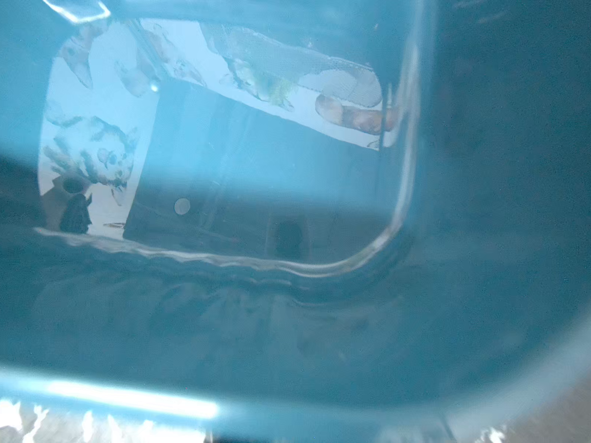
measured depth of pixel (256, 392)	59 mm
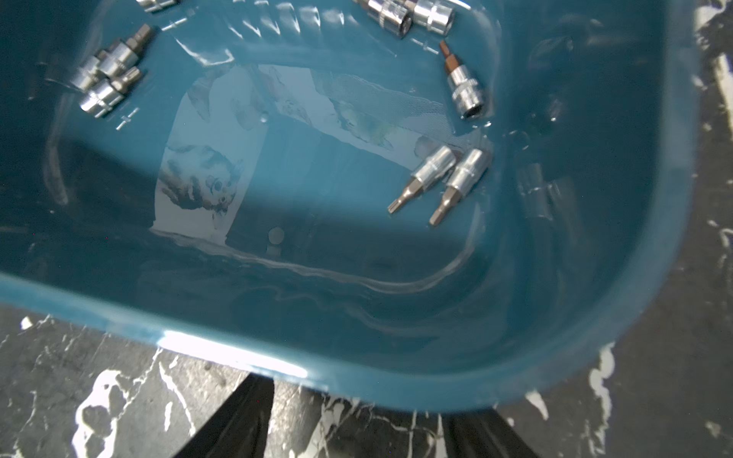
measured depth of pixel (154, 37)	144 mm
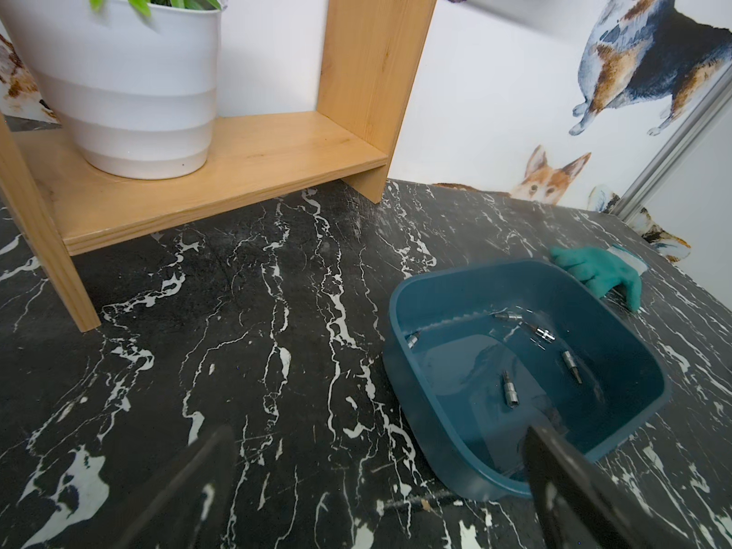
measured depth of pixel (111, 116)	213 mm
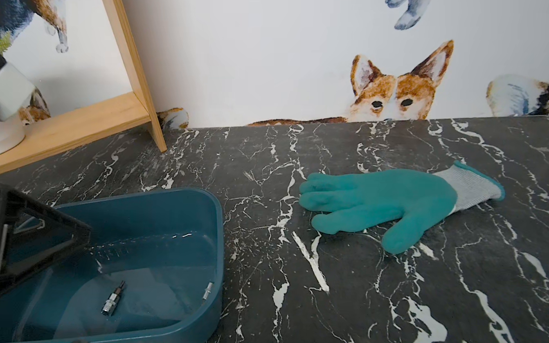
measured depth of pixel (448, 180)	394 mm
